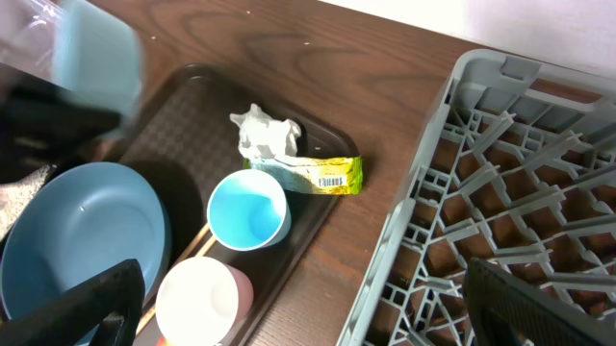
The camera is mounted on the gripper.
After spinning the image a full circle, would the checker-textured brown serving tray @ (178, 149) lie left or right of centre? Left.
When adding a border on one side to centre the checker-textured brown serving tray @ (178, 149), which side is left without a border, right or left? Right.
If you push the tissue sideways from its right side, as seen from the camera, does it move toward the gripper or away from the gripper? Away from the gripper.
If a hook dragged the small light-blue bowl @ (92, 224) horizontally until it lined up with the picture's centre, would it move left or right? Right.
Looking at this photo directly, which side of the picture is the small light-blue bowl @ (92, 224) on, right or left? Left.
